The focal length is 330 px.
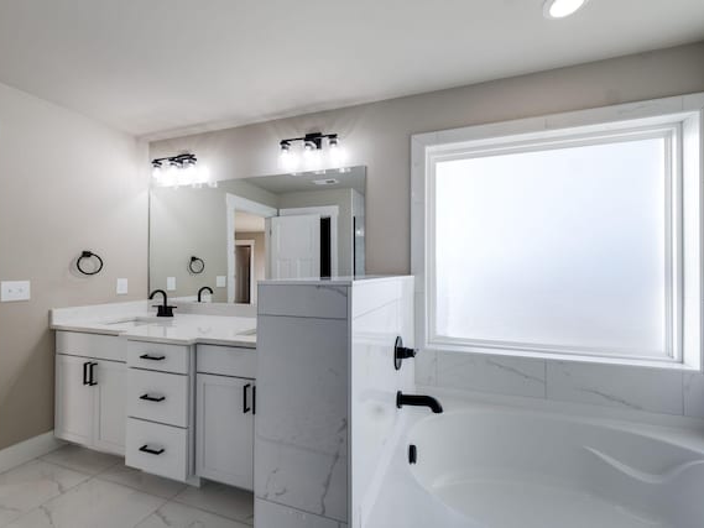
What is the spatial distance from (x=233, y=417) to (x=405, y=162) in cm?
176

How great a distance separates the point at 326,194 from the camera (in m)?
2.23

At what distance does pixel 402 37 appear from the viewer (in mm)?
1570

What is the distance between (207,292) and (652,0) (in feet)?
9.94

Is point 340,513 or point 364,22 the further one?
point 364,22

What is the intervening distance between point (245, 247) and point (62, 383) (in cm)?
147

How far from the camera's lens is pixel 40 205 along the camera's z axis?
86.5 inches

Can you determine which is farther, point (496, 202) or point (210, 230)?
point (210, 230)

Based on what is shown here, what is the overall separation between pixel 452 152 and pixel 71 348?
2796mm

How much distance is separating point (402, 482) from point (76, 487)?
1.91m

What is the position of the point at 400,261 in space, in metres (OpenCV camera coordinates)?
(0.31, -0.02, 2.08)

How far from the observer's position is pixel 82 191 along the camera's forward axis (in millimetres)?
2424

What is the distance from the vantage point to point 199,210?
2.69m

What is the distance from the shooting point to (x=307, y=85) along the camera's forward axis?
78.8 inches

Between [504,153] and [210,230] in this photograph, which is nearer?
[504,153]

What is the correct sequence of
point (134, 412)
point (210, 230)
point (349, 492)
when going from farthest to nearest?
point (210, 230) → point (134, 412) → point (349, 492)

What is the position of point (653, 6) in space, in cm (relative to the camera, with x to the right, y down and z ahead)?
(128, -109, 132)

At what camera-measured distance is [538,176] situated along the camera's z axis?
191 centimetres

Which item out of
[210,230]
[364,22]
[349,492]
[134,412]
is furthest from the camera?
[210,230]

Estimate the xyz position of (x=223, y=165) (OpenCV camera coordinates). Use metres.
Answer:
(-1.00, -0.78, 2.60)

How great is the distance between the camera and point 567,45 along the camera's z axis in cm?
158

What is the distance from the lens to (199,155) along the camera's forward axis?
2689 millimetres

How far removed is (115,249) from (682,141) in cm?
373
